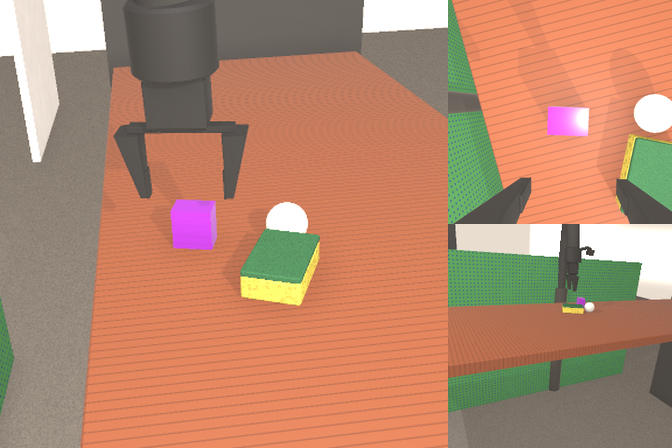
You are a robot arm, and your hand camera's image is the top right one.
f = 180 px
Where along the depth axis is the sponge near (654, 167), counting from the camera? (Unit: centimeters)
19.4 cm from the camera.
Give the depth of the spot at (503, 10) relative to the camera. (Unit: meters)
The spot at (503, 10) sits about 0.226 m away.
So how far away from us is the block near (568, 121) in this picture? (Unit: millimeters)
Depth: 184 mm.
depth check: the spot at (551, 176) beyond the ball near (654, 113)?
yes
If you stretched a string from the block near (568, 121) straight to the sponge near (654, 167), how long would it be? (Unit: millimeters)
I'd say 108 mm.
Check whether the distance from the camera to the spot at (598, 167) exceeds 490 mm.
no
